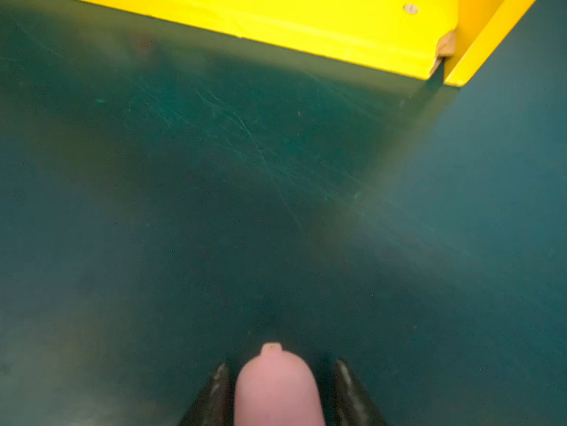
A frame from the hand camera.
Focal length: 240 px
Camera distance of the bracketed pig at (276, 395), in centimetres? The range from the camera to the bracketed pig at (276, 395) is 7.1 cm.
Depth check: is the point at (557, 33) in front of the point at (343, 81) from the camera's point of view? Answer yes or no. no
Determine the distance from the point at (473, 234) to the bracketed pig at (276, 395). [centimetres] The segment joining the point at (473, 234) and the bracketed pig at (276, 395) has a length of 11.4 cm.
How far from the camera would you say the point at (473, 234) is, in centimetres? In camera coordinates, the point at (473, 234) has a depth of 11.7 cm.
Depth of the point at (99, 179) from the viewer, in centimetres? The point at (99, 179) lies at roughly 11.6 cm from the camera.
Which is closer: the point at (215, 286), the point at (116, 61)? The point at (215, 286) and the point at (116, 61) differ in depth, and the closer of them is the point at (215, 286).
